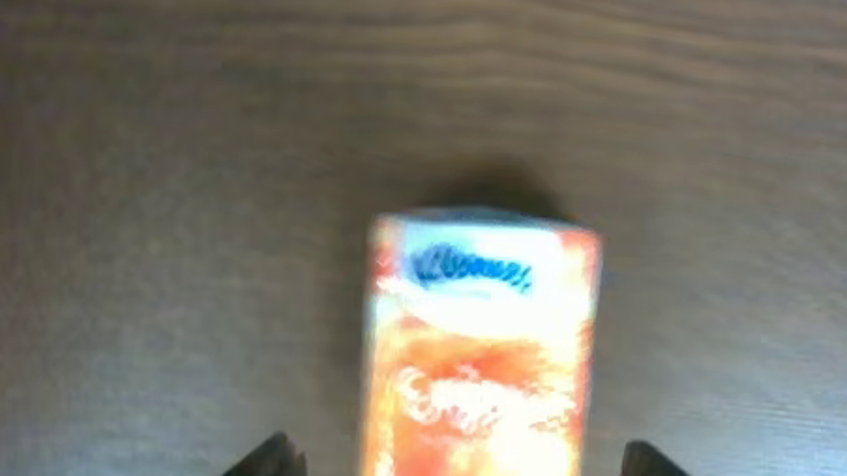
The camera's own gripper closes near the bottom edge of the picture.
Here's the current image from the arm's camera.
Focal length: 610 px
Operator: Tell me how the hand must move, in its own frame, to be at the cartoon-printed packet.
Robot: The fingertips need to go 0.2 inches to the right, 0.3 inches up and 2.0 inches forward.
